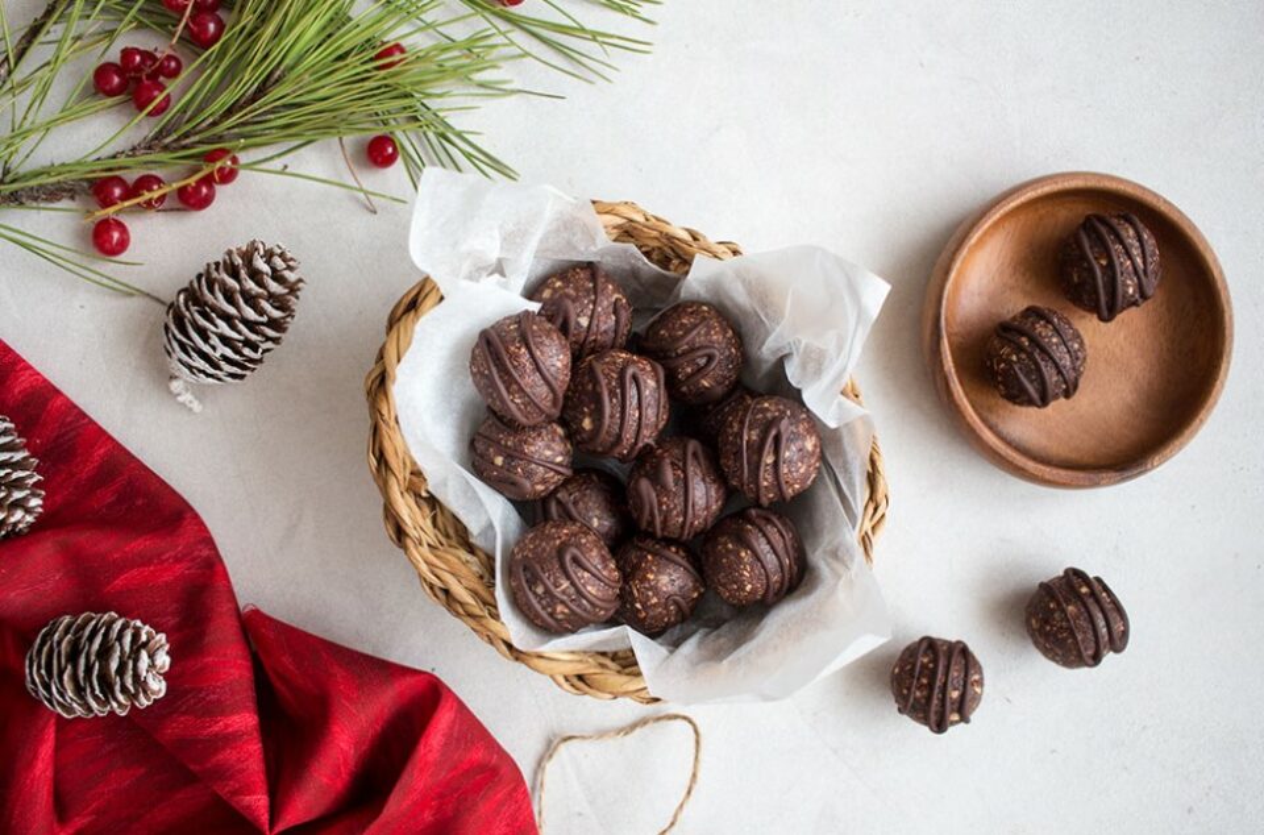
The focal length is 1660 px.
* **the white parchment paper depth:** 514mm
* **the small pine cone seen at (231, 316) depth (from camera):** 515mm
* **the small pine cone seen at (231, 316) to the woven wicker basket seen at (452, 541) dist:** 99mm
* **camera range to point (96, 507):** 533mm
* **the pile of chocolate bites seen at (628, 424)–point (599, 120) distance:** 133mm
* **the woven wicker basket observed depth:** 499mm
